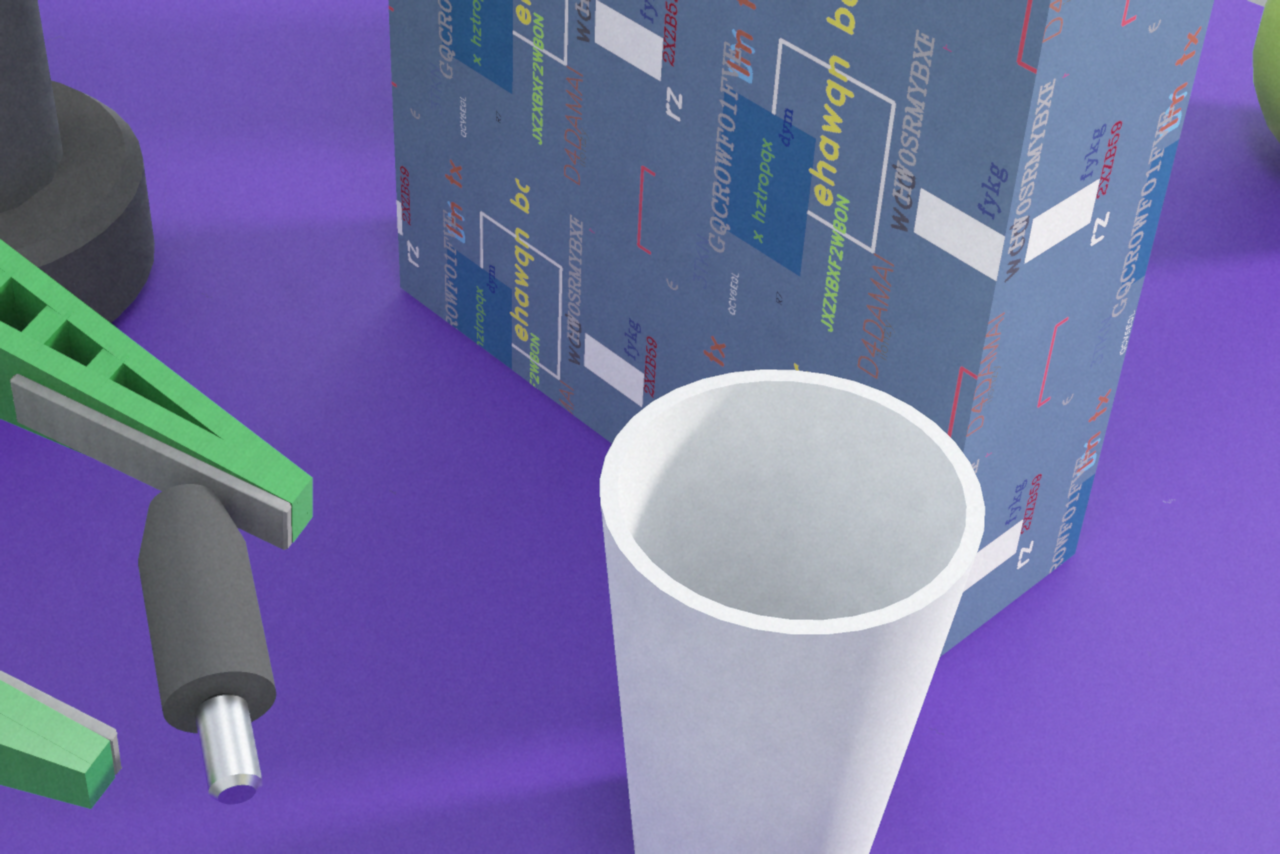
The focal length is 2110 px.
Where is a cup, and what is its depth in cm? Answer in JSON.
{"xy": [788, 544], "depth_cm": 40.1}
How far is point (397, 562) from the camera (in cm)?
47.8
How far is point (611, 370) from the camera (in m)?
0.496
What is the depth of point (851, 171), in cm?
40.4
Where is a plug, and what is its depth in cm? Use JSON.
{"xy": [206, 634], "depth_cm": 21.9}
